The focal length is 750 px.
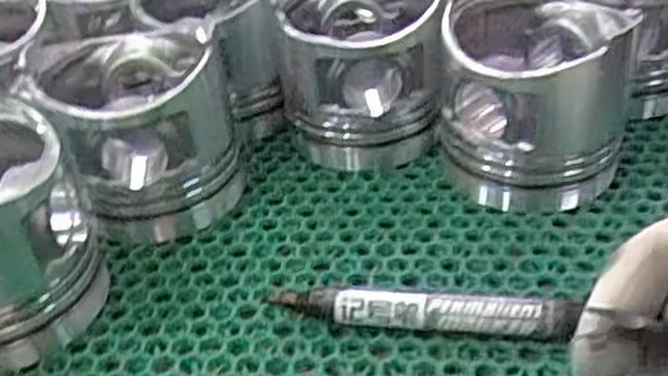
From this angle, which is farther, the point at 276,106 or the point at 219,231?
the point at 276,106

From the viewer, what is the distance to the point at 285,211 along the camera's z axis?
383 millimetres

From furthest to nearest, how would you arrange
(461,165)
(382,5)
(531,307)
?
(382,5)
(461,165)
(531,307)

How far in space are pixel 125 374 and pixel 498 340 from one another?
154 millimetres

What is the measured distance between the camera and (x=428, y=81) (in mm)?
384

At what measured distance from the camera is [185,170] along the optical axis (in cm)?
35.6

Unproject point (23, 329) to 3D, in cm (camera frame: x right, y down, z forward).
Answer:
(-13.2, 6.0, 31.5)

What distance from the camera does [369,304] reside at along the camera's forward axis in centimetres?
30.3

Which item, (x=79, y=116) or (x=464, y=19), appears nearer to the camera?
(x=79, y=116)

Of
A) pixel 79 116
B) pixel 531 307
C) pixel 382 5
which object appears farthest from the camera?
pixel 382 5

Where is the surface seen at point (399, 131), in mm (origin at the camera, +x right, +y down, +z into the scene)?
(35, -30, 398)

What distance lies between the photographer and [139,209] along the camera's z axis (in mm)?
359

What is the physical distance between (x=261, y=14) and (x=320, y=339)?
0.18m

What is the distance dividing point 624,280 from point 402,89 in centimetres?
18.0

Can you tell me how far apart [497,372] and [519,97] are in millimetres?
120

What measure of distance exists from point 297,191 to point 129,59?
0.356ft

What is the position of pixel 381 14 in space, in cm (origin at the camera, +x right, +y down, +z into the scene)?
(2.6, -9.7, 42.4)

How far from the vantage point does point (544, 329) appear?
293mm

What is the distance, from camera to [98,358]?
1.024ft

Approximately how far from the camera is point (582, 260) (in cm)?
33.7

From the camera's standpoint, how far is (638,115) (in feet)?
1.37

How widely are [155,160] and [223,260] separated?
5.7cm

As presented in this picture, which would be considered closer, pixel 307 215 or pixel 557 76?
pixel 557 76
